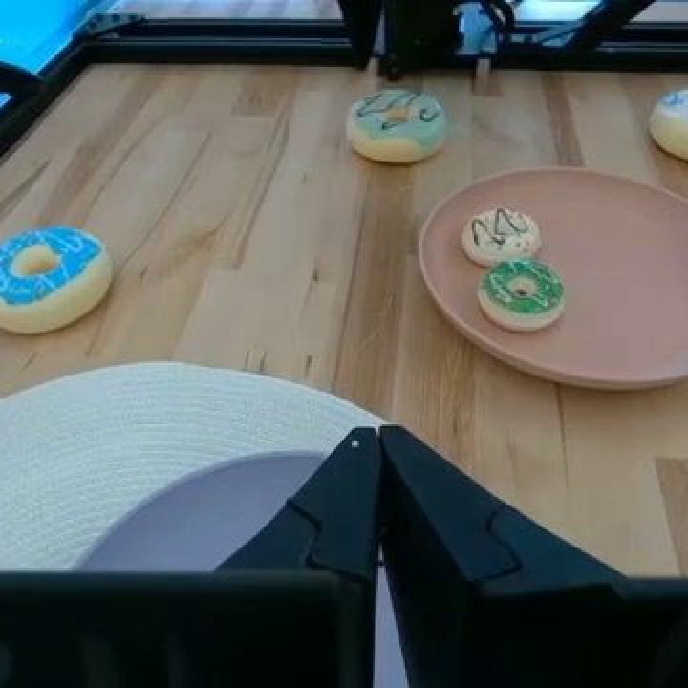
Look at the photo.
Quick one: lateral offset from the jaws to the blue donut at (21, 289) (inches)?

7.6 in to the left

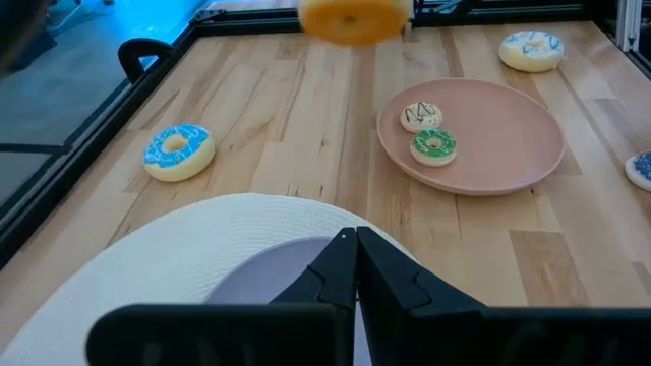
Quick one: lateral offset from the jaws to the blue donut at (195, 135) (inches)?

6.7 in to the left

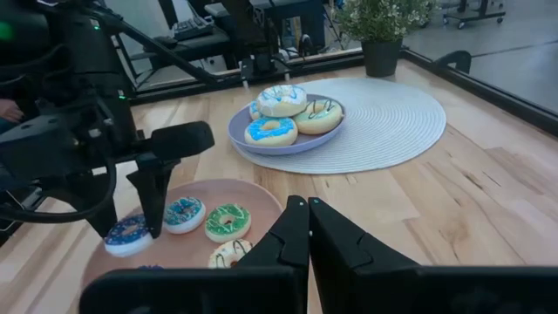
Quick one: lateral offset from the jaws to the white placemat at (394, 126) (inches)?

6.7 in to the right

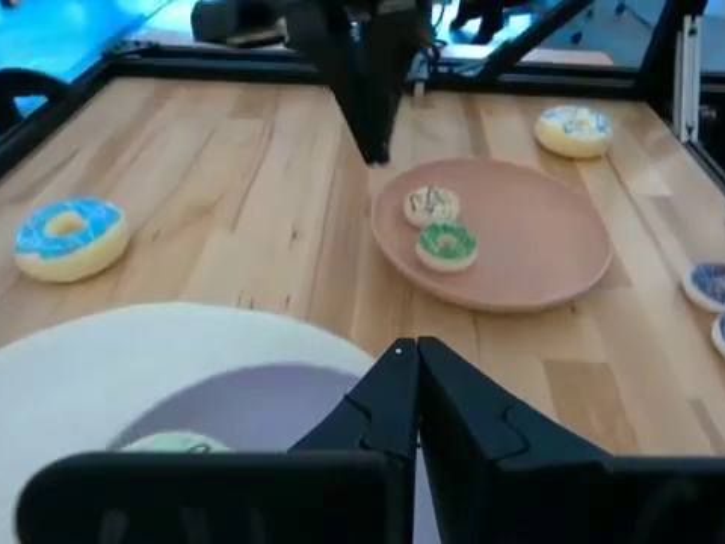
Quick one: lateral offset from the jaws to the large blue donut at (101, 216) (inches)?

9.0 in to the left

